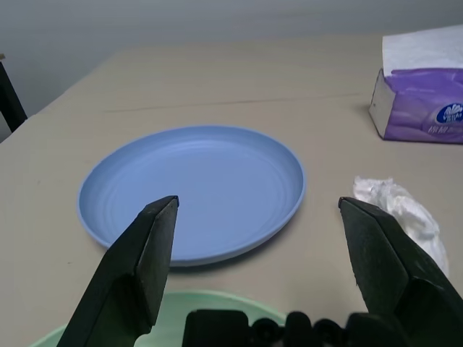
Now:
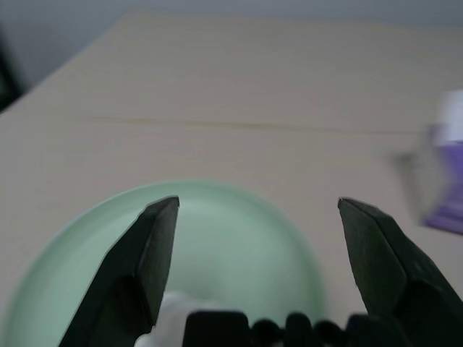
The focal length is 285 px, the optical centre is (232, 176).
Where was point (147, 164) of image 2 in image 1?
[171, 128]
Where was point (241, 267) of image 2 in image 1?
[257, 166]
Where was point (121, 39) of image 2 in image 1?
[131, 62]
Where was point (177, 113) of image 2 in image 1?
[189, 99]
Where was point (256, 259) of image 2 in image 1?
[268, 160]
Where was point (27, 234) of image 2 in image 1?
[85, 173]
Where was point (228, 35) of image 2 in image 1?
[222, 51]
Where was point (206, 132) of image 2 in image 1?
[215, 107]
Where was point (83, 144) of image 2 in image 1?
[116, 123]
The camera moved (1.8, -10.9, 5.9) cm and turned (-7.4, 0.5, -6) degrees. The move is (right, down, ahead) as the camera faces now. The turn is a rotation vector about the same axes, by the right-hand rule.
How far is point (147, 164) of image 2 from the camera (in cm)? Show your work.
In image 1: (171, 128)
Lens distortion: small
Corrected for the turn = (171, 128) rotated by (7.4, -0.5, 6) degrees = (174, 82)
Shift in y = 82 − 164 = -82 px
Pixels from centre = 82 − 176 = -94 px
Depth = (focal length × move down − pixels from centre × move ahead) / shift = (285 × (-10.9) − (-94) × 5.9) / (-82) = (-3106.5 − (-554.6)) / (-82) = -2551.9 / (-82) = 31.1 cm
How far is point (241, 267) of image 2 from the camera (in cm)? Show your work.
In image 1: (257, 166)
Lens distortion: small
Corrected for the turn = (257, 166) rotated by (7.4, -0.5, 6) degrees = (258, 131)
Shift in y = 131 − 267 = -136 px
Pixels from centre = 131 − 176 = -45 px
Depth = (focal length × move down − pixels from centre × move ahead) / shift = (285 × (-10.9) − (-45) × 5.9) / (-136) = (-3106.5 − (-265.5)) / (-136) = -2841 / (-136) = 20.9 cm
